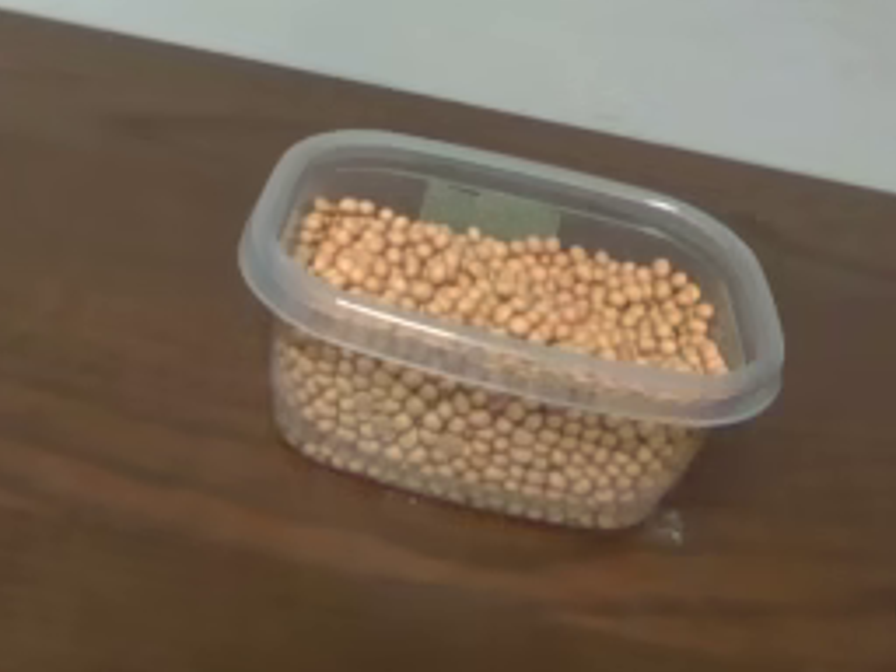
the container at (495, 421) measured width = 14.5 centimetres
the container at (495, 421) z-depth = 31.7 centimetres
